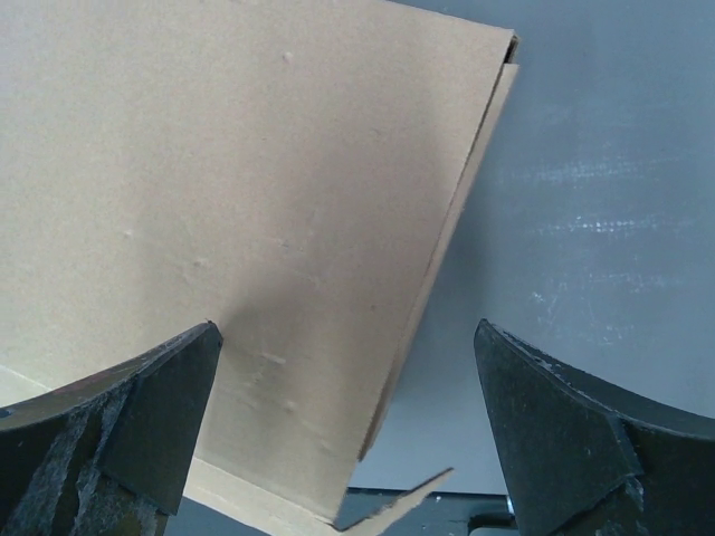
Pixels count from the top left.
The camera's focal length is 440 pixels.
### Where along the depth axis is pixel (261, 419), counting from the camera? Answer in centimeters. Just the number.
14.6

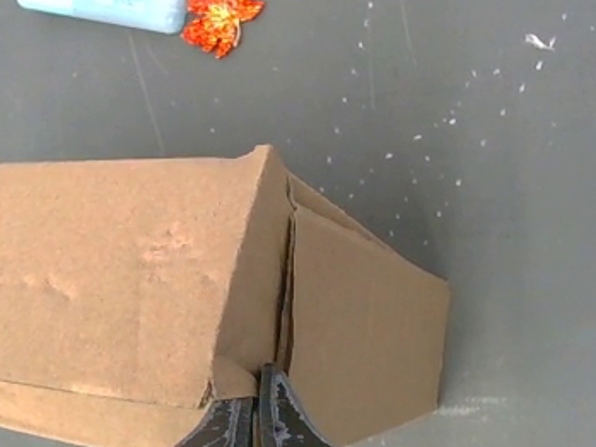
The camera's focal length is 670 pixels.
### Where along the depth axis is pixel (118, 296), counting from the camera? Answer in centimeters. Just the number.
14.1

